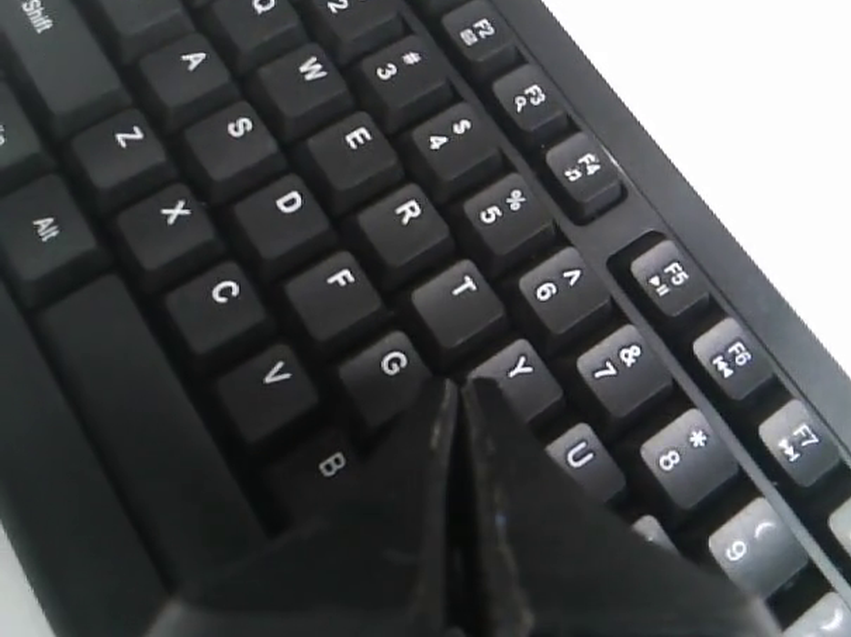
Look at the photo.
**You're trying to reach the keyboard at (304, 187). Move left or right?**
left

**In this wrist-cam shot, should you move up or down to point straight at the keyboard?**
up

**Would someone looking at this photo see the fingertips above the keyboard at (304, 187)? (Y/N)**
N

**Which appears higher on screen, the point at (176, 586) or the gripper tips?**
the gripper tips

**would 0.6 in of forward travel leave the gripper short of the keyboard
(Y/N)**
Y

